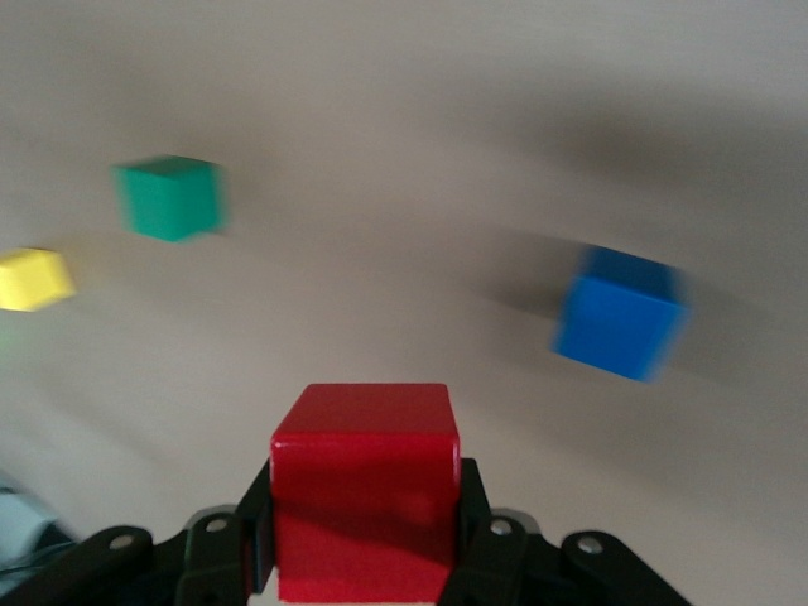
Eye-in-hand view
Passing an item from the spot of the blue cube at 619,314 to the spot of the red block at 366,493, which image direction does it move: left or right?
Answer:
left
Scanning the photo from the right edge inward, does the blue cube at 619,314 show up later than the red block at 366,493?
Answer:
no
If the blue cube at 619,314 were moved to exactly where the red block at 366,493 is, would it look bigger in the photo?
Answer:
yes
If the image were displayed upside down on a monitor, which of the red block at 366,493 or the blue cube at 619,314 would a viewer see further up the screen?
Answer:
the red block
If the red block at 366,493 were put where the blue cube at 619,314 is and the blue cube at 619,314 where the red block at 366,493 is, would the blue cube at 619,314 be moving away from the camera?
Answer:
no
